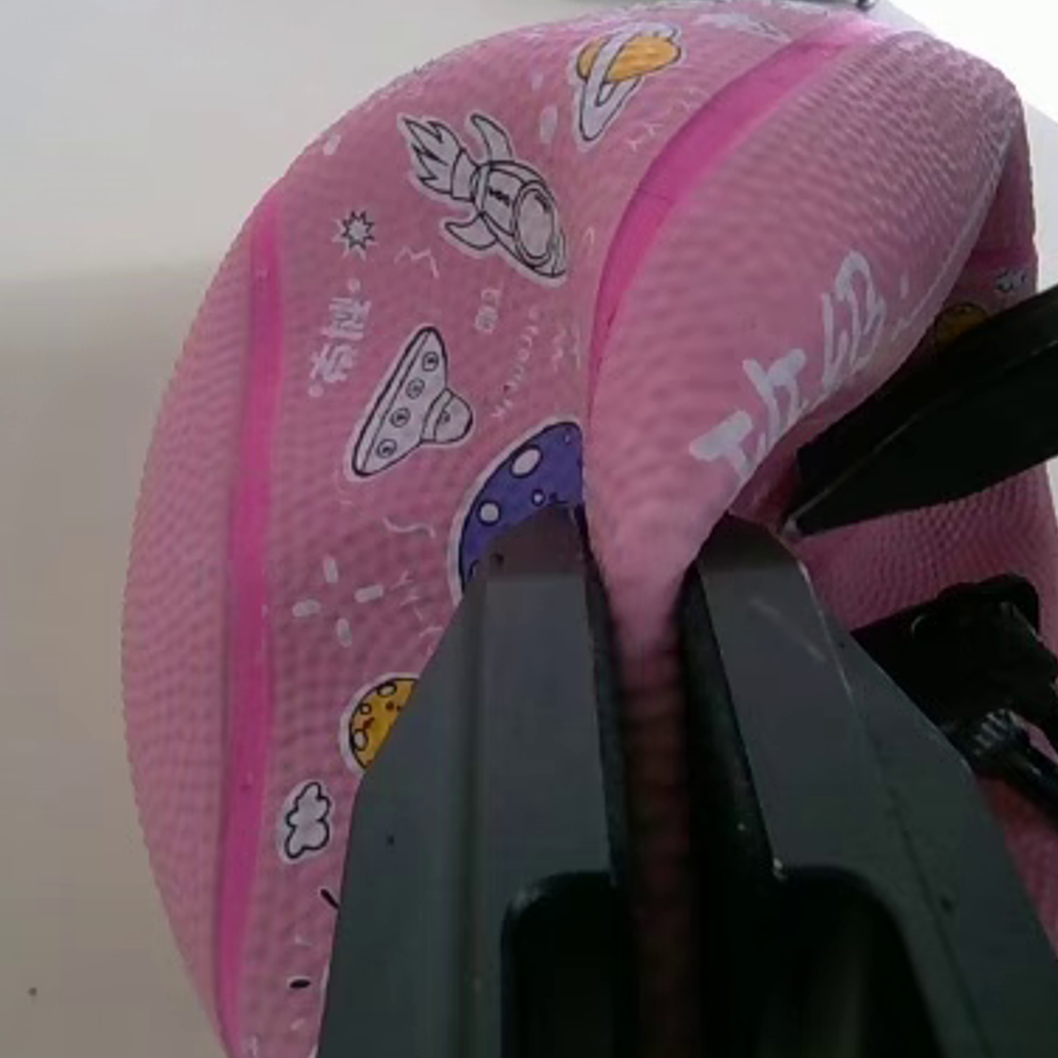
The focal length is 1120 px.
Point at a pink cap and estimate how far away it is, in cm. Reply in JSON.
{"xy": [541, 426], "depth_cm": 11.2}
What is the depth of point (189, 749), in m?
0.13
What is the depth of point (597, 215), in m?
0.10
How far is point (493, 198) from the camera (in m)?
0.12
